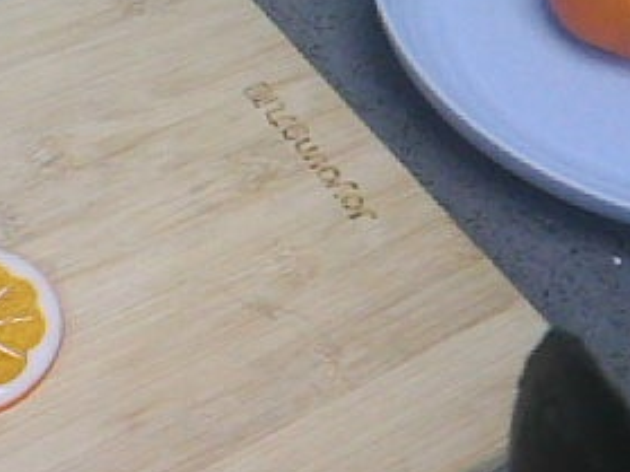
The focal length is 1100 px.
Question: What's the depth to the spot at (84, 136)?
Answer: 37.2 centimetres

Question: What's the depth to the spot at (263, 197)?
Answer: 36.6 centimetres

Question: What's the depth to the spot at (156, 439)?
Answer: 30.9 centimetres

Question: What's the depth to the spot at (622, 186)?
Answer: 40.6 centimetres

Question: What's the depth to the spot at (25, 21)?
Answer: 40.2 centimetres

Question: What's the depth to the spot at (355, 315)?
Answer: 34.3 centimetres

